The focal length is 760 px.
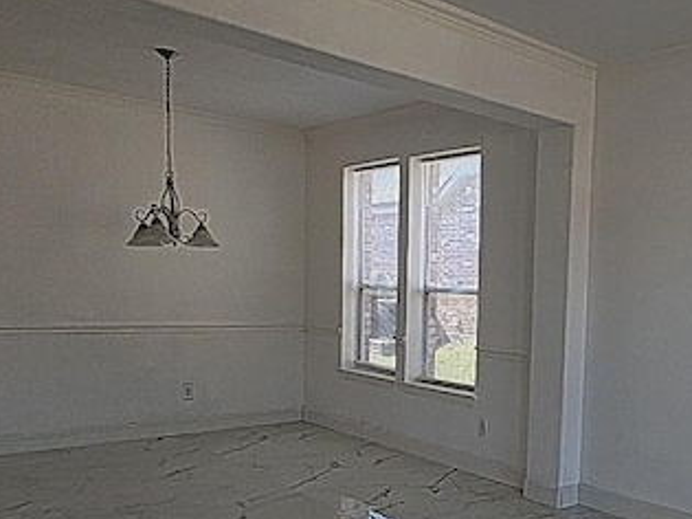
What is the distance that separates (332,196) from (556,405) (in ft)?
9.95

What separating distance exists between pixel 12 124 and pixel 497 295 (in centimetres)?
354

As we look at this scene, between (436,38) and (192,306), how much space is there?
142 inches

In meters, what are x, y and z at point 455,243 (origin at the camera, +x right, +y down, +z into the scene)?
(0.82, -0.12, 5.51)

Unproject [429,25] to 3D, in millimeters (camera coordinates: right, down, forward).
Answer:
(400, -1076, 3578)

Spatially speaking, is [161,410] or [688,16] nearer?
[688,16]

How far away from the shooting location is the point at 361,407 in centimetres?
625

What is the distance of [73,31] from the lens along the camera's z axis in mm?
4358

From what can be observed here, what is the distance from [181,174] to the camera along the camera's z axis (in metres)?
6.38

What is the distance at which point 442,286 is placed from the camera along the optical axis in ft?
18.4

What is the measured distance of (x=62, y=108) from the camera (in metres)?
5.84

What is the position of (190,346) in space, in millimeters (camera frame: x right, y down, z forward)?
(-1263, 731, 6429)

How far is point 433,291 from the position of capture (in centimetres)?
570

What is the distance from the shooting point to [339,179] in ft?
21.6

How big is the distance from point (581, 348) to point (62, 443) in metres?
3.86

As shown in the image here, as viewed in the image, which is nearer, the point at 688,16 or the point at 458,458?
the point at 688,16

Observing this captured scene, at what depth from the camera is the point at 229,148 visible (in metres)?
6.60

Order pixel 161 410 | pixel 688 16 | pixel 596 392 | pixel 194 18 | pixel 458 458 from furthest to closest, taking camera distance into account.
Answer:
pixel 161 410
pixel 458 458
pixel 596 392
pixel 688 16
pixel 194 18

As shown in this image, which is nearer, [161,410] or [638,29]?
[638,29]

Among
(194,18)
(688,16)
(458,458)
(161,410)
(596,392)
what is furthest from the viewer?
(161,410)

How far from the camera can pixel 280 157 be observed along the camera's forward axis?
22.6 ft

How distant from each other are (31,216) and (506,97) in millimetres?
3566

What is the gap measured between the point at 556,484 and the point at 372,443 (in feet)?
6.61
